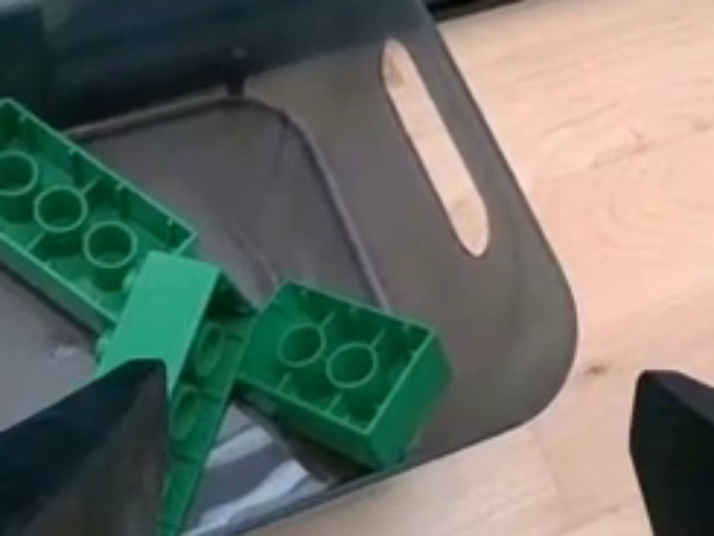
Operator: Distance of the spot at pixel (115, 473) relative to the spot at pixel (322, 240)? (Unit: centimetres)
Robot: 19.3 centimetres
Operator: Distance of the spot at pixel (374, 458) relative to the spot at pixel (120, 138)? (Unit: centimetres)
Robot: 12.3 centimetres
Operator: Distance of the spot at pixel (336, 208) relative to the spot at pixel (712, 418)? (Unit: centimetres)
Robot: 19.5 centimetres
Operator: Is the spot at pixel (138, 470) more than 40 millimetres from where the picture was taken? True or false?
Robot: true
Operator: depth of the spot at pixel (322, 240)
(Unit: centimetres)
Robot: 27.5 centimetres
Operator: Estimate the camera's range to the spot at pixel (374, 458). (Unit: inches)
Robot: 8.9 inches
